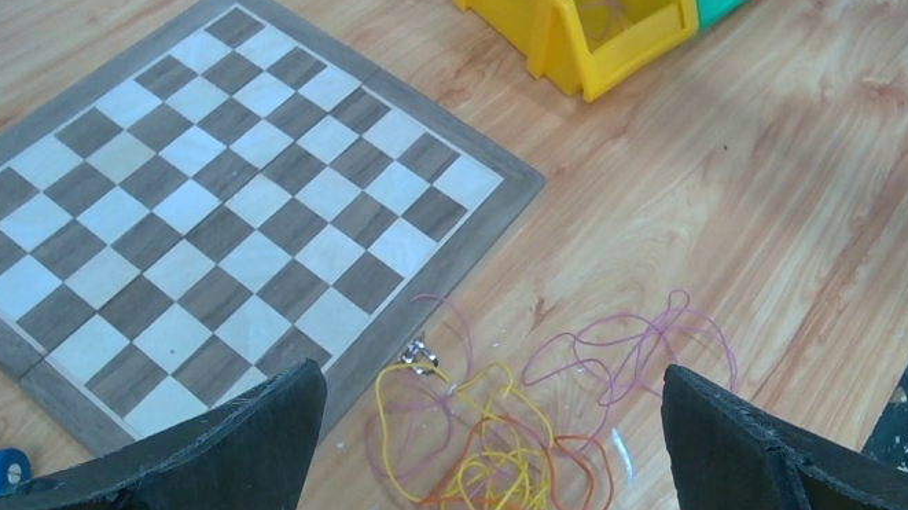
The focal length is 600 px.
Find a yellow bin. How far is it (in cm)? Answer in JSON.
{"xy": [547, 10], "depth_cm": 39.6}
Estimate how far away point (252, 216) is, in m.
0.357
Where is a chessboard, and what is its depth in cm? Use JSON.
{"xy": [195, 234], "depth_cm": 35.0}
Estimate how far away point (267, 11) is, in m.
0.428
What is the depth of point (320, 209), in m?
0.363
